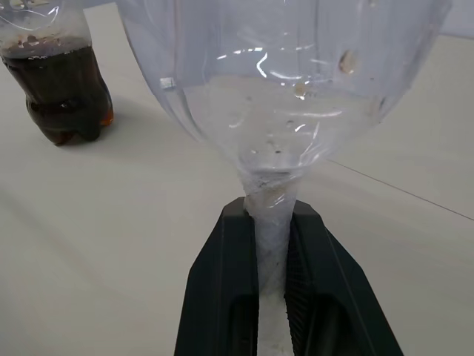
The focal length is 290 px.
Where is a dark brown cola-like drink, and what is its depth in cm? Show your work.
Pixel: (56, 70)
Endpoints: (26, 106), (98, 70)
Span in the image = √((98 − 26)² + (106 − 70)²) = 80 px
Real span ≈ 5.9 cm
Depth = focal length × real span / span in the image = 290 × 5.9 / 80 = 21.4 cm
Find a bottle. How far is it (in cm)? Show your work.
Pixel: (47, 51)
Endpoints: (16, 80), (94, 55)
Span in the image = √((94 − 16)² + (80 − 55)²) = 82 px
Real span ≈ 5.5 cm
Depth = focal length × real span / span in the image = 290 × 5.5 / 82 = 19.5 cm
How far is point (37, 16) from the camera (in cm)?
19.1
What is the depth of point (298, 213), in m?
0.07
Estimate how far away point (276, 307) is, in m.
0.08
